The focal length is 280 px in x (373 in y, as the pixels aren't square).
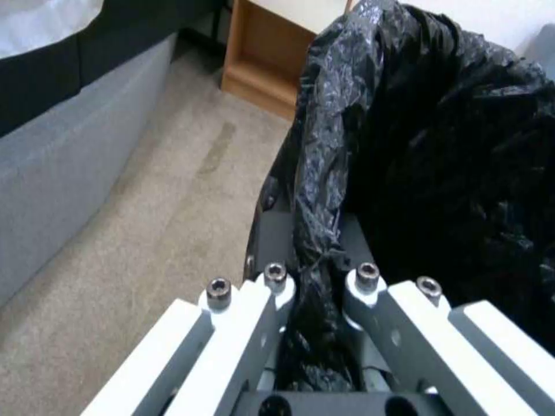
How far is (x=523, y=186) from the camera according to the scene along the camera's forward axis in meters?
0.191

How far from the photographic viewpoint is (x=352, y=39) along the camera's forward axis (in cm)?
12.6

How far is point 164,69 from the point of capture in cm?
87.3

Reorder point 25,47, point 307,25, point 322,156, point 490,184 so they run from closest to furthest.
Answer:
point 322,156 → point 490,184 → point 25,47 → point 307,25

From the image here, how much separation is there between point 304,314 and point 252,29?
1389mm

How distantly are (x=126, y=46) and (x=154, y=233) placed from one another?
0.291 metres

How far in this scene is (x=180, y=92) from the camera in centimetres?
101.0

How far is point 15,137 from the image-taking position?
14.30 inches

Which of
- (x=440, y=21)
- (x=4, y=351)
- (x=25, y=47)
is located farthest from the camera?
(x=4, y=351)

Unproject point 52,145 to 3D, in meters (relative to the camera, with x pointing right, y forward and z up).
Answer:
(-0.327, 0.401, 0.066)

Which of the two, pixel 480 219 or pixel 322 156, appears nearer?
pixel 322 156

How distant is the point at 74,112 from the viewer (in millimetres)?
445

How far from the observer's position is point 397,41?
143 mm

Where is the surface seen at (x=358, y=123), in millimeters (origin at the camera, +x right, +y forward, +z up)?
(34, 123, 27)

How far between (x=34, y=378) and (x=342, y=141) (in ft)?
1.553

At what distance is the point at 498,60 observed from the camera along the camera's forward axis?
16.4cm

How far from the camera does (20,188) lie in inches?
14.42

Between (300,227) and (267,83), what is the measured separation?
114.2cm

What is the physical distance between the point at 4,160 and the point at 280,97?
0.911 metres

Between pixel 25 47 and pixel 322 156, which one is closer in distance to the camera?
pixel 322 156

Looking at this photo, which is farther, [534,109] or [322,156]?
[534,109]

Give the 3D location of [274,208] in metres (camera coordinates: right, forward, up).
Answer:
(-0.002, 0.124, -0.001)

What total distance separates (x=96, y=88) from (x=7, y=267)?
0.834 feet
